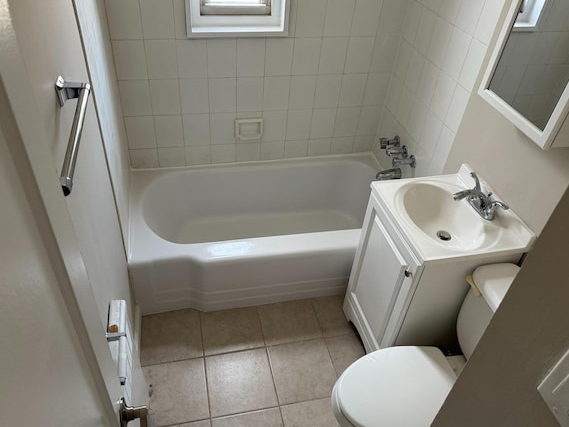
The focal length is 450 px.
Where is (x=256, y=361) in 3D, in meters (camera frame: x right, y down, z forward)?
(-0.12, 0.65, 1.99)

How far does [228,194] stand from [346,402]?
1457 mm

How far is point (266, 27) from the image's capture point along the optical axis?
86.7 inches

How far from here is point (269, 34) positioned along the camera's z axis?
2168 mm

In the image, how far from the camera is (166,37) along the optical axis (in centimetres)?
208

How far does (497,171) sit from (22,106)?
159 cm

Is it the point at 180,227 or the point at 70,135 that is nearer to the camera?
the point at 70,135

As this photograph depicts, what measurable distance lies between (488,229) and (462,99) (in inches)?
22.7

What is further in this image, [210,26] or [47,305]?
[210,26]

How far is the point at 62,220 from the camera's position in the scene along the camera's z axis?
64 centimetres

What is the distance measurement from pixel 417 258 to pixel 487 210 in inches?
13.2

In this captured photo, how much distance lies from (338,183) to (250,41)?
986 mm

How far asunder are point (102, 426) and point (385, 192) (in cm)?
127

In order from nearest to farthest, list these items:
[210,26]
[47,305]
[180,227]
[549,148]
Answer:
[47,305], [549,148], [210,26], [180,227]

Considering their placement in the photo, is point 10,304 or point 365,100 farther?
point 365,100

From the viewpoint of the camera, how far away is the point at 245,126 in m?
2.46

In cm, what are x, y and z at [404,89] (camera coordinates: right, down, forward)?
(61, -63, 234)

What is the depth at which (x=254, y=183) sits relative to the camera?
8.63 ft

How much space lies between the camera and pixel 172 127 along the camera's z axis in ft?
7.76

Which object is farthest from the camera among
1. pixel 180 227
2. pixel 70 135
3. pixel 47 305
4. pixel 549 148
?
pixel 180 227

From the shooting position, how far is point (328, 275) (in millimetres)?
2219

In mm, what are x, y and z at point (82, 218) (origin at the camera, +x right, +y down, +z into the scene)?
(-500, 13, 1108)

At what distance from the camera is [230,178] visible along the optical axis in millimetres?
2578
